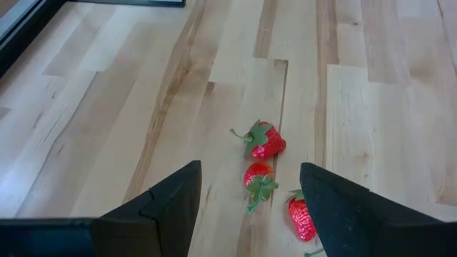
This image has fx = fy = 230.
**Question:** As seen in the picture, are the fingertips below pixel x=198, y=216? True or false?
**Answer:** false

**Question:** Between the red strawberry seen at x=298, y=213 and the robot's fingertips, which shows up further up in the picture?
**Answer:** the robot's fingertips

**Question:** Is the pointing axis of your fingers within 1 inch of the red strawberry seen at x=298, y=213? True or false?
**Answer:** false

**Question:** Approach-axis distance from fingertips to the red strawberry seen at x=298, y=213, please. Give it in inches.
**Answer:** 1.6 inches

